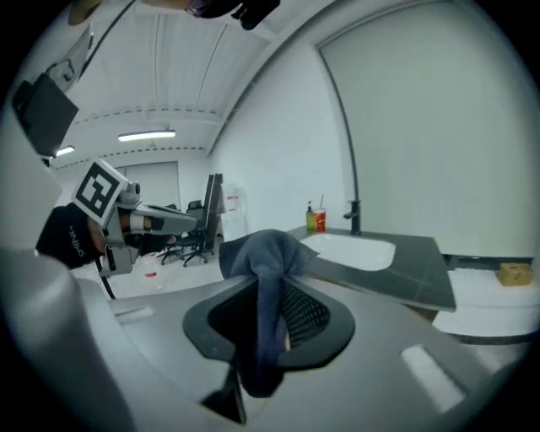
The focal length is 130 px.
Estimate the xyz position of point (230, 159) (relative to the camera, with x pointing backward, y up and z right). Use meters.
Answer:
(-2.196, 0.974, -0.769)

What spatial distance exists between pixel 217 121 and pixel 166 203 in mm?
2729

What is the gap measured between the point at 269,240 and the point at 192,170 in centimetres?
428.9

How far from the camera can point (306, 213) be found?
2.677ft

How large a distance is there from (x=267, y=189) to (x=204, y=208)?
5.376 ft

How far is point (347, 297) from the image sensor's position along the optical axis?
0.061 meters

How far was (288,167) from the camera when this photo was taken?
1.118 meters

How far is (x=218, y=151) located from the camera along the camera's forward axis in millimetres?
2805

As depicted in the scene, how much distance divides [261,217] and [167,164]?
362.3 centimetres

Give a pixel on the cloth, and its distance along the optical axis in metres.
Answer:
(261,254), 0.098 metres

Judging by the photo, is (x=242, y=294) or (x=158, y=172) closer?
(x=242, y=294)

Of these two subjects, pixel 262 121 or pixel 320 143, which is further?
pixel 262 121

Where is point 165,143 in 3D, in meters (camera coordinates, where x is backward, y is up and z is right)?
(-2.541, 1.855, -2.854)

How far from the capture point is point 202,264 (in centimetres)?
192.2

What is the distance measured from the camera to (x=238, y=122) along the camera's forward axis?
5.903 ft

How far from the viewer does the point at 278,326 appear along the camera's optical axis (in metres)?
0.087

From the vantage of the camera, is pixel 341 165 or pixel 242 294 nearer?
pixel 242 294

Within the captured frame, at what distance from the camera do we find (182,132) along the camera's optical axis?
2.335 meters
